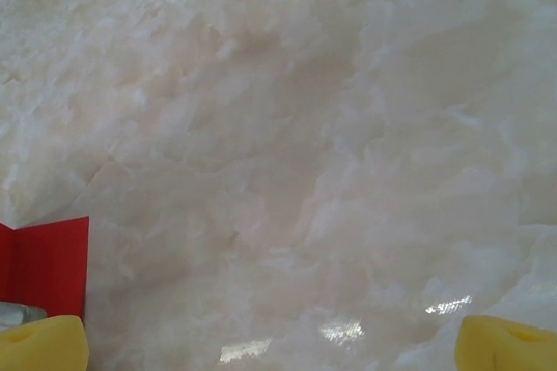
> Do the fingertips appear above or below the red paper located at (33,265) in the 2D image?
below
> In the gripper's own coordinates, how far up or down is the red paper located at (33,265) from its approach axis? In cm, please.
12.7 centimeters down
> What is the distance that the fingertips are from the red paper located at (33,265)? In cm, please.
29.6 centimeters
